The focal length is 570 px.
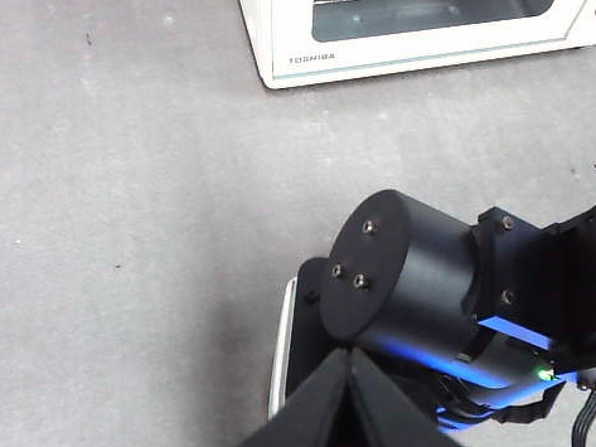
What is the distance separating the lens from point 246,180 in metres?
0.502

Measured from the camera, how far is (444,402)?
250 mm

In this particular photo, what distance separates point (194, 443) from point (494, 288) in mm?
266

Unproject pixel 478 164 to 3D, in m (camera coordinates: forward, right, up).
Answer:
(0.517, 0.165, 0.055)

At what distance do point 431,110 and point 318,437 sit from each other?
1.627 ft

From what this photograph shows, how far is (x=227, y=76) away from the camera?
558mm

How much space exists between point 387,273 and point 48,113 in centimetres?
41.4

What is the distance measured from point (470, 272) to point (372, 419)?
142 mm

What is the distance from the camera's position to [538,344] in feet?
0.714

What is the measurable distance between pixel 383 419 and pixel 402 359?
0.477 feet

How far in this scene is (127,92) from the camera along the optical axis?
1.783ft

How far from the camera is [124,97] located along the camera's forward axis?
0.541 meters

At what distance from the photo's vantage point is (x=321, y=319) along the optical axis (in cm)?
25.5

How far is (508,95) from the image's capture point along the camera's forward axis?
1.831 feet

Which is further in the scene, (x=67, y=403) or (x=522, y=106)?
(x=522, y=106)

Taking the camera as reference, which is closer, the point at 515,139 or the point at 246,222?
the point at 246,222

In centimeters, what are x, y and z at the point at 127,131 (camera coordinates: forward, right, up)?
(52.3, -14.8, 8.0)

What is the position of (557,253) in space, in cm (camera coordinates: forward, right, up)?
(23.4, 11.0, -1.3)

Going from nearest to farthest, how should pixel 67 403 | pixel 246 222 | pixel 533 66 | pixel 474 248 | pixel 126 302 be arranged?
pixel 474 248
pixel 67 403
pixel 126 302
pixel 246 222
pixel 533 66

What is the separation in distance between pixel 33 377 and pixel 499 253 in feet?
1.127

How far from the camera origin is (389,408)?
0.097m

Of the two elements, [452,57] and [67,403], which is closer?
[67,403]

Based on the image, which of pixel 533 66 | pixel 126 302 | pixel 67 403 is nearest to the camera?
pixel 67 403
